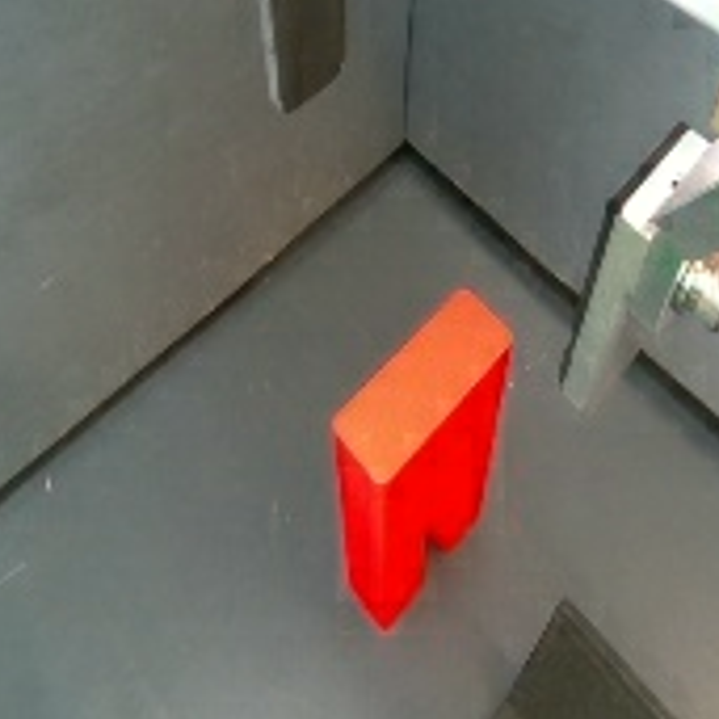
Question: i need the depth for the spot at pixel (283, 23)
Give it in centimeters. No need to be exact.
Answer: 12 cm

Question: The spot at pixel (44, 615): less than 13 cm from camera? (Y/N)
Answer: N

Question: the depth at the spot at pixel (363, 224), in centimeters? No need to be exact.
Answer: 39 cm

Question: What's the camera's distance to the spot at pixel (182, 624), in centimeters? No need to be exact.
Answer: 29 cm

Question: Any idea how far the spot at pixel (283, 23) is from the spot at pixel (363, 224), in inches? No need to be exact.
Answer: 11 in

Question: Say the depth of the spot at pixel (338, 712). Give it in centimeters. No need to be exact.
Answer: 27 cm

